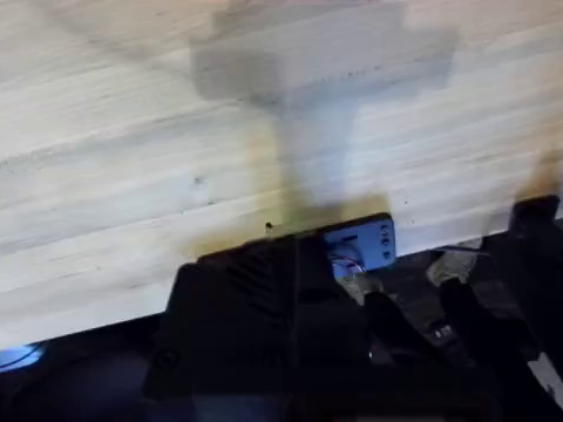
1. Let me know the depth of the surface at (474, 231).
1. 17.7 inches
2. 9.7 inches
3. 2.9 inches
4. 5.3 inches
1
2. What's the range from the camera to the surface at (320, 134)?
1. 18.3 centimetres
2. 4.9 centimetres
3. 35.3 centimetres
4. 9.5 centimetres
3
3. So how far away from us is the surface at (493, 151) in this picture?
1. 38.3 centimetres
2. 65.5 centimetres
1
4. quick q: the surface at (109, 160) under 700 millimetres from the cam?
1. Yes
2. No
1
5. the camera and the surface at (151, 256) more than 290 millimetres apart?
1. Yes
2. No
1
